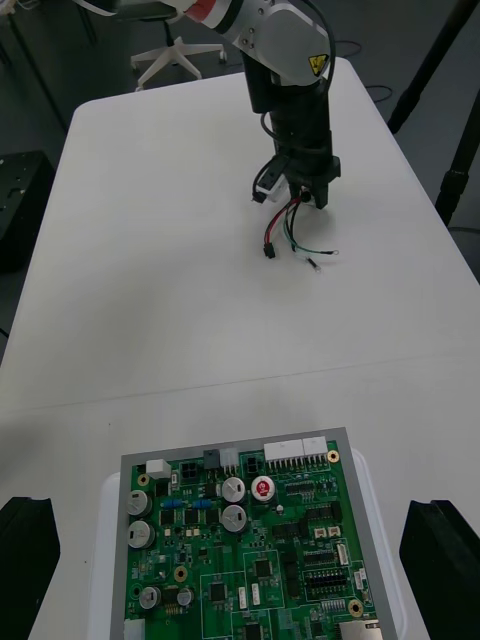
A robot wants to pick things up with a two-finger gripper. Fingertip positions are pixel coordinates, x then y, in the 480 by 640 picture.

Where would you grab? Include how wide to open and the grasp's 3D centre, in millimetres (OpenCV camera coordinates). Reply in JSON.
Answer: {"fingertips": [[260, 469], [263, 515]], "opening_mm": 34, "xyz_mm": [22, 134, 308]}

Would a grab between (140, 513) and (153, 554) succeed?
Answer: No

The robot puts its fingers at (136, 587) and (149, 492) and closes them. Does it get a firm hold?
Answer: No

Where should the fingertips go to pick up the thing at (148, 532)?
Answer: [[106, 538], [179, 532]]

